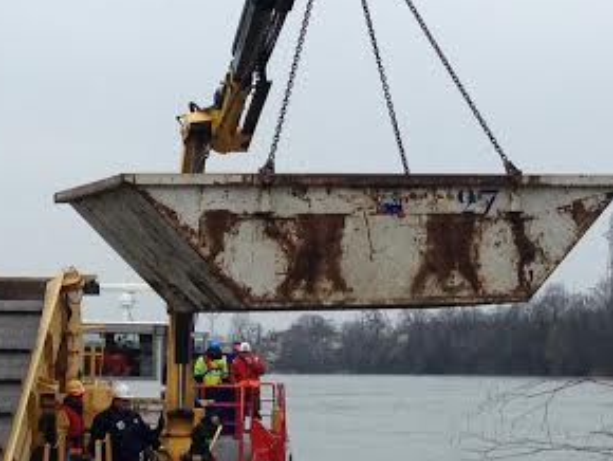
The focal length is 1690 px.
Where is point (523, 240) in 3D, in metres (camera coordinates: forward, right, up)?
(11.37, 1.45, -0.06)

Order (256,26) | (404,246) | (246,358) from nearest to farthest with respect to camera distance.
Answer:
(404,246) → (256,26) → (246,358)

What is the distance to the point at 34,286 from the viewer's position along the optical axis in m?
17.9

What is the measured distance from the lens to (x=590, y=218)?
37.5 ft

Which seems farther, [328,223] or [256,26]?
[256,26]

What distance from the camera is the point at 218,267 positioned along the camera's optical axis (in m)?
11.5

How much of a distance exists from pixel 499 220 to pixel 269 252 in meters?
1.56

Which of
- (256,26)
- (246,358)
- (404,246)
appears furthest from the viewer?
(246,358)

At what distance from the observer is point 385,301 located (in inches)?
449

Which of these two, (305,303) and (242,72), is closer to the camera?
(305,303)

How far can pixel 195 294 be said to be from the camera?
12274mm

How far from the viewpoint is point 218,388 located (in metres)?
18.4

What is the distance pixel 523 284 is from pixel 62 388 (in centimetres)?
739

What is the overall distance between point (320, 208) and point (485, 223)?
1.11 meters

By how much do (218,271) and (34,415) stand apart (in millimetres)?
5198

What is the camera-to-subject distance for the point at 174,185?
37.2 ft

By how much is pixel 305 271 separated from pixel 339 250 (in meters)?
0.27

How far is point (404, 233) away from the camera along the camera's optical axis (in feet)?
37.5

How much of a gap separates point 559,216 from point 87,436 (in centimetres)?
776

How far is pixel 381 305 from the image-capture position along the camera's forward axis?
11388 millimetres

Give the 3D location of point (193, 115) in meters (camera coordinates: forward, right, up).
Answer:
(18.16, -1.21, 1.24)

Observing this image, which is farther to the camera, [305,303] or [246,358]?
[246,358]

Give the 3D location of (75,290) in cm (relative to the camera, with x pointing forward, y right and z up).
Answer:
(1760, -241, -63)
